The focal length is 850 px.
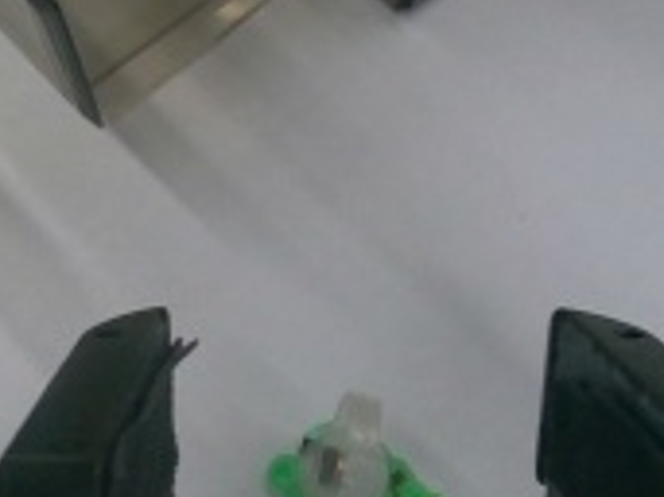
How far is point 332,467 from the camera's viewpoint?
133 millimetres

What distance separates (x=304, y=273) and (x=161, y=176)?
0.034m

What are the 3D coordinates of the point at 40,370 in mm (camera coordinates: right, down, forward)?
(-52, 22, 146)

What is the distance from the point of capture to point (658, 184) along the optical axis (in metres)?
0.180

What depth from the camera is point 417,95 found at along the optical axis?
0.596 ft

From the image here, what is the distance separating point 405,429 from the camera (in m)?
0.150

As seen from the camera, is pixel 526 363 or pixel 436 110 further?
pixel 436 110

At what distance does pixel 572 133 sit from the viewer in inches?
7.20

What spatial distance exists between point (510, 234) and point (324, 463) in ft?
0.209

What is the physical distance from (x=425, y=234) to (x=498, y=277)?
16mm

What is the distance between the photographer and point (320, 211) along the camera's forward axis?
16.7 cm

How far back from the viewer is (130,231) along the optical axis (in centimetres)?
15.9

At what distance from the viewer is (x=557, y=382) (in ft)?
0.319

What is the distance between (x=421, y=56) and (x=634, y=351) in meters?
0.112

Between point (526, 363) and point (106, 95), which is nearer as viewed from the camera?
point (106, 95)

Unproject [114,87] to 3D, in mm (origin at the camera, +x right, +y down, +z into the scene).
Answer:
(-34, -25, 131)

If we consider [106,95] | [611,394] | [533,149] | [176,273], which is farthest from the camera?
[533,149]

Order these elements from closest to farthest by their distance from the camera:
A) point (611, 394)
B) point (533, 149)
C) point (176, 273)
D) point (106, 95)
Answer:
point (611, 394)
point (106, 95)
point (176, 273)
point (533, 149)

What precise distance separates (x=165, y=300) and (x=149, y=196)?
0.072ft

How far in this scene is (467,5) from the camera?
19.3cm

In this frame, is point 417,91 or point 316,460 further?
point 417,91

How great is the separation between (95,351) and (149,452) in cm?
1.4

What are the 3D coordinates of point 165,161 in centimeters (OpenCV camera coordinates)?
(-3.3, -1.7, 16.7)
